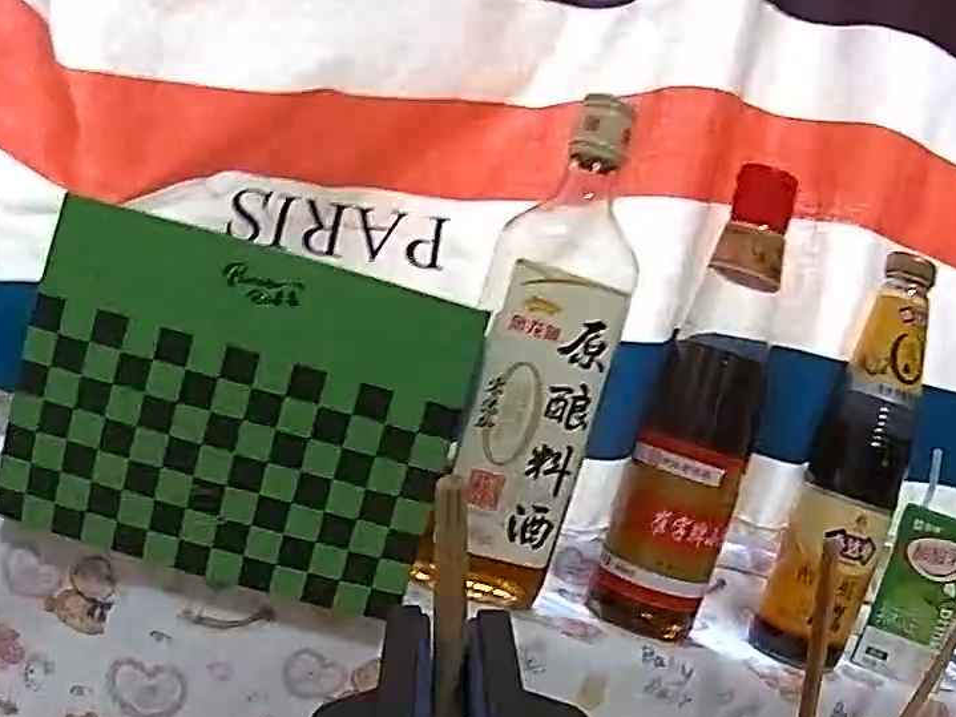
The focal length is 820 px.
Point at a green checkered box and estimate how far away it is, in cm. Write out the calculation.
Location: (242, 438)
Opposite edges: (184, 574), (282, 251)
Apparent size = sqrt((282 - 184)^2 + (574 - 251)^2) = 338 px
Physical size ≈ 13.2 cm
Distance = focal length * physical size / apparent size = 820 * 13.2 / 338 = 32.0 cm
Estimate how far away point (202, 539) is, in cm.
30.9
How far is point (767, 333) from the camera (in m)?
0.41
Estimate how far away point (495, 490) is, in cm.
38.1
